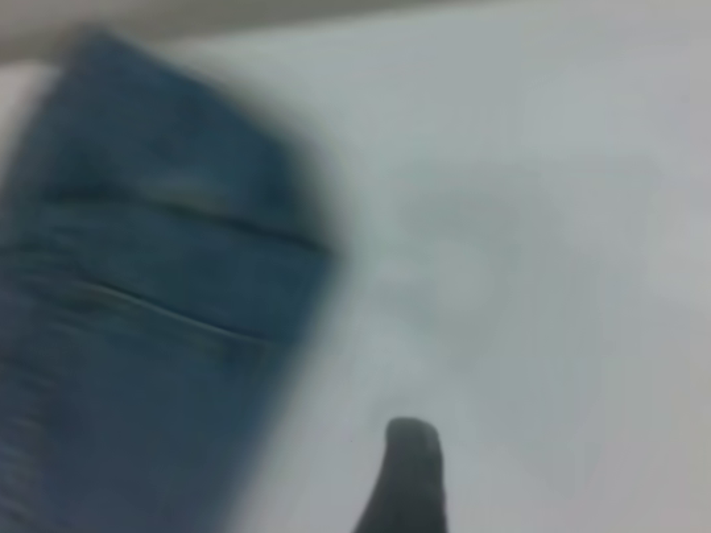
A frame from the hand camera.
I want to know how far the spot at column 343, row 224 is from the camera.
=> 36.3 centimeters.
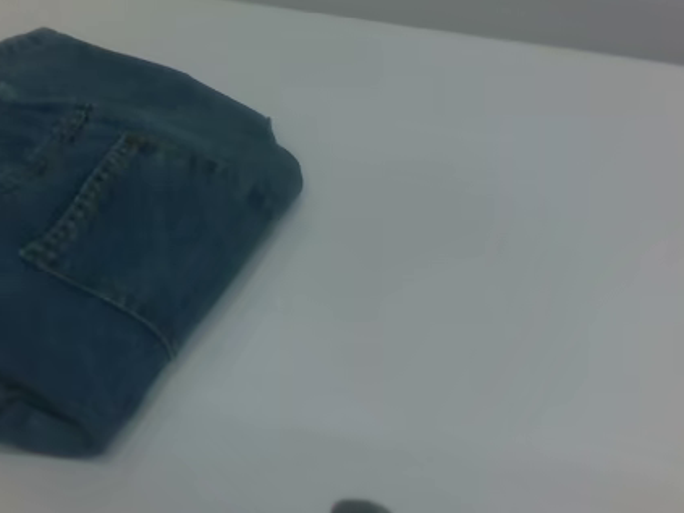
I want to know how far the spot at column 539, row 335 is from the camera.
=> 56.6 centimeters.
